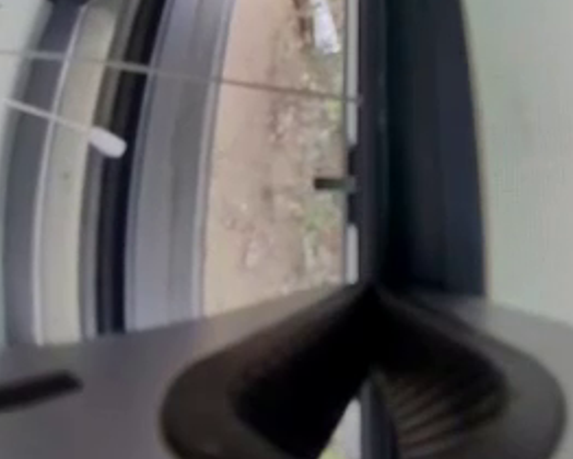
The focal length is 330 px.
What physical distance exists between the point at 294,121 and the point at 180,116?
1.43m

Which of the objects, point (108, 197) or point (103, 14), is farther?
point (103, 14)

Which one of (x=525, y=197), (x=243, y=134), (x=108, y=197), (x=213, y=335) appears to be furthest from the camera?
(x=243, y=134)

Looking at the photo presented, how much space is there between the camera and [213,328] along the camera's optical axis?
85 millimetres

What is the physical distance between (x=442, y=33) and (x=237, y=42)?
1.50 metres

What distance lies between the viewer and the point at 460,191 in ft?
0.33

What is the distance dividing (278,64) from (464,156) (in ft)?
5.47

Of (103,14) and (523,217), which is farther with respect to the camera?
(103,14)

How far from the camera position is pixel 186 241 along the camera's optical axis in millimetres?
336

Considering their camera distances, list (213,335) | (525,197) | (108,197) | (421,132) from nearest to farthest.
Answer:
(213,335)
(421,132)
(108,197)
(525,197)

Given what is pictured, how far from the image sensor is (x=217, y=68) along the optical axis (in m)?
0.34

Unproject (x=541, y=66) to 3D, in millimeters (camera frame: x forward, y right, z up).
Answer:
(244, 262, 156)

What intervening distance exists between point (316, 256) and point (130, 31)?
5.552 ft

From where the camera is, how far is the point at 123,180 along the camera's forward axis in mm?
251

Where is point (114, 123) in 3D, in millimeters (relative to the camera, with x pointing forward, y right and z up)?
(247, -138, 75)

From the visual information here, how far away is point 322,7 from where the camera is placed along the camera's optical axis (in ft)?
5.52

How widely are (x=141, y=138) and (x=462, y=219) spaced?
0.24 metres

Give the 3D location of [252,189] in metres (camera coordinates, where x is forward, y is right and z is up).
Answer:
(1.518, -0.155, 0.178)

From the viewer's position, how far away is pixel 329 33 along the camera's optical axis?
5.685ft

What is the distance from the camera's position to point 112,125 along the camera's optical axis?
24.7cm

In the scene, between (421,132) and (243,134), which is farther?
(243,134)

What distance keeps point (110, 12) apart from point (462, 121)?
981mm

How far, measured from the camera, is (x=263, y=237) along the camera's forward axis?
1592 mm
